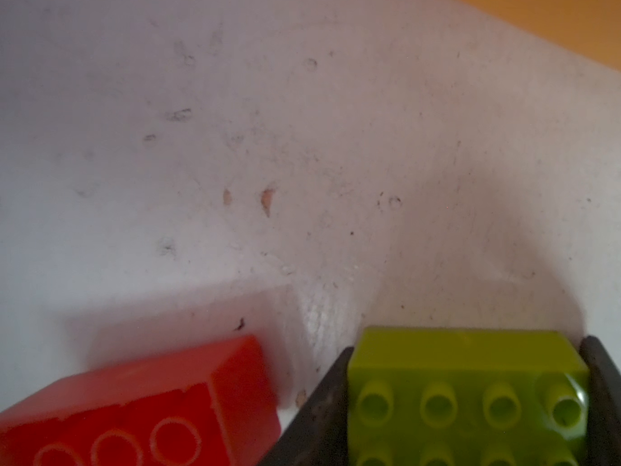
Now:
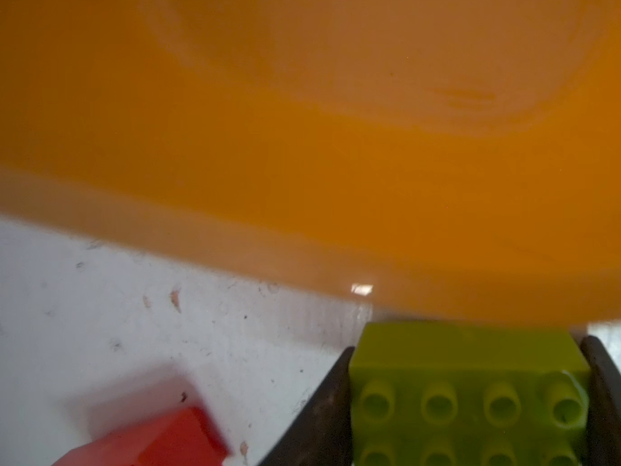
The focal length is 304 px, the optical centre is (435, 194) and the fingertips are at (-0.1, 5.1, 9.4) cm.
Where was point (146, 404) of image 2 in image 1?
[185, 329]
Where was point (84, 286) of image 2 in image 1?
[147, 165]
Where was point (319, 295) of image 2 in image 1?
[448, 218]
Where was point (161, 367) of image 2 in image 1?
[221, 283]
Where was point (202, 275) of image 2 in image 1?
[311, 175]
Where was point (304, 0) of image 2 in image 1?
out of view
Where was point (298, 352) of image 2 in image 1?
[404, 284]
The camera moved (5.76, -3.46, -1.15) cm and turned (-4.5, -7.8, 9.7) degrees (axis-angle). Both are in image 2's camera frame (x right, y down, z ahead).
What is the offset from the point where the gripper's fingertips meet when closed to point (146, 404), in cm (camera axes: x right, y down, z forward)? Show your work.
Match in image 1: (185, 329)
Lens distortion: small
With the camera's turn undone = (185, 329) rotated by (4.5, 7.8, -9.7) degrees = (275, 323)
Parallax in x = 275 - 146 = 129 px
Pixels from centre = 275 - 435 = -160 px
Depth = (focal length * move right - pixels from centre * move ahead) / parallax = (304 * 5.76 - (-160) * (-1.15)) / 129 = (1751.04 - 184) / 129 = 1567.04 / 129 = 12.1 cm
Right of the camera: about -11.5 cm
Down from the camera: about 7.8 cm
From the fingertips = (right, down, depth) - fingertips = (-11.5, 7.8, 12.1) - (-0.1, 5.1, 9.4) = (-11.4, 2.7, 2.7) cm
If I closed now, would that point be between the fingertips? no
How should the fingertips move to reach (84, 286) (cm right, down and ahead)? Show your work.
Match in image 1: (147, 165)
Lens distortion: small
With the camera's turn undone = (147, 165) rotated by (4.5, 7.8, -9.7) degrees = (213, 186)
Parallax in x = 213 - 84 = 129 px
Pixels from centre = 213 - 435 = -222 px
Depth = (focal length * move right - pixels from centre * move ahead) / parallax = (304 * 5.76 - (-222) * (-1.15)) / 129 = (1751.04 - 255.3) / 129 = 1495.74 / 129 = 11.6 cm
Right of the camera: about -13.4 cm
Down from the camera: about 3.3 cm
From the fingertips = (right, down, depth) - fingertips = (-13.4, 3.3, 11.6) - (-0.1, 5.1, 9.4) = (-13.3, -1.8, 2.2) cm
If I closed now, would that point be between the fingertips? no
